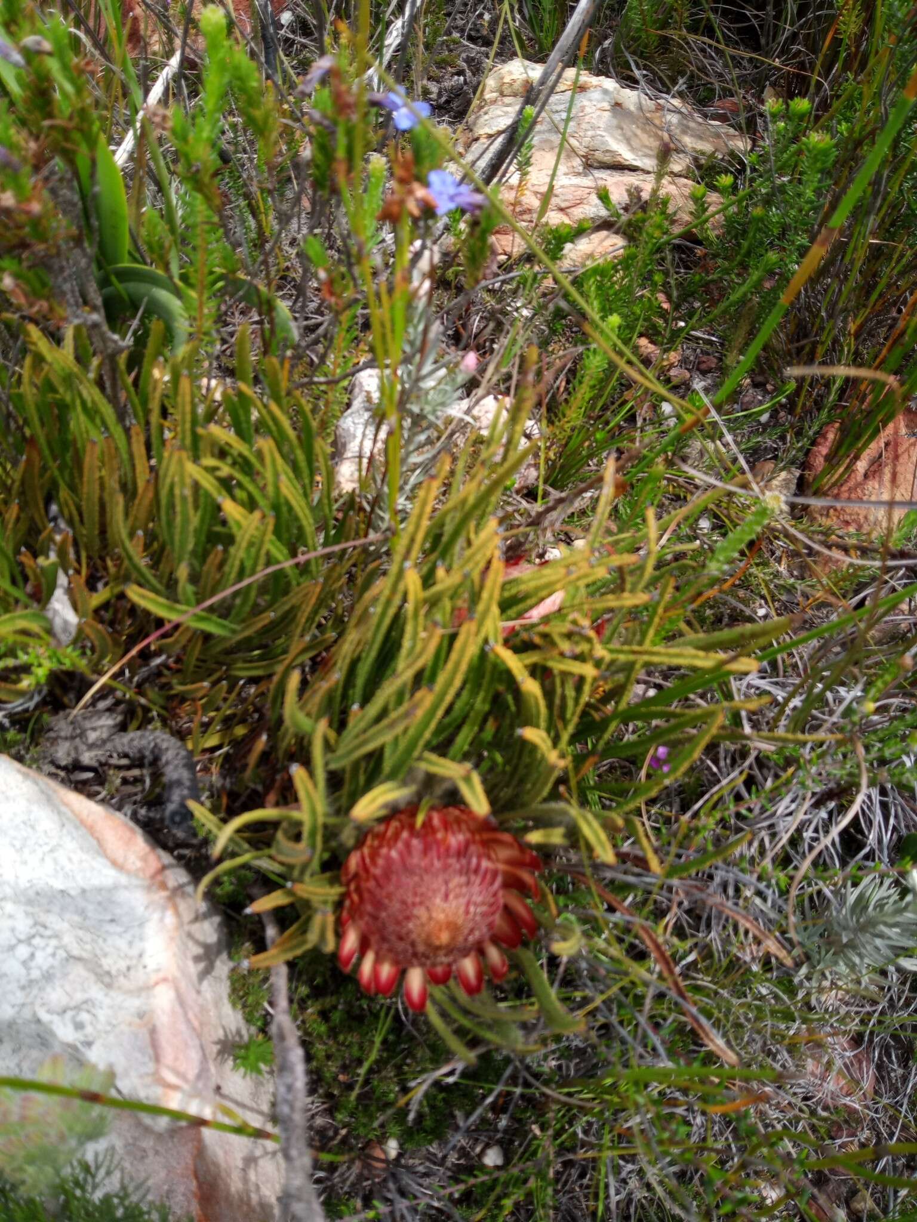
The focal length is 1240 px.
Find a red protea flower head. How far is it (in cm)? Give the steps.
Position in the image: (436, 902)
Edges: (340, 963), (521, 844)
Size in pixels = sqrt((521 - 340)**2 + (963 - 844)**2) = 217 px
Physical size ~ 6.8 cm
Depth = focal length * physical size / size in pixels = 1240 * 6.8 / 217 = 38.9 cm
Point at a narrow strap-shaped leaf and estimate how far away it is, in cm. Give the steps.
Position in the image: (179, 613)
Edges: (125, 592), (234, 633)
Size in pixels = sqrt((234 - 125)**2 + (633 - 592)**2) = 116 px
Physical size ~ 3.9 cm
Depth = focal length * physical size / size in pixels = 1240 * 3.9 / 116 = 41.7 cm
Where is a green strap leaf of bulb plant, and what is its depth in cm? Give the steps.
Position in the image: (110, 206)
Edges: (103, 132), (115, 263)
Size in pixels = sqrt((115 - 103)**2 + (263 - 132)**2) = 132 px
Physical size ~ 4.8 cm
Depth = focal length * physical size / size in pixels = 1240 * 4.8 / 132 = 45.1 cm
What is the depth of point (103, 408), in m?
0.435
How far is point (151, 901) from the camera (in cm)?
42.2
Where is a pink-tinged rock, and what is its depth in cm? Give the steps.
Position in the image: (594, 147)
Edges: (462, 137), (741, 151)
Size in pixels = sqrt((741 - 462)**2 + (151 - 137)**2) = 279 px
Physical size ~ 15.5 cm
Depth = focal length * physical size / size in pixels = 1240 * 15.5 / 279 = 68.9 cm
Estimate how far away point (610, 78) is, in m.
0.730
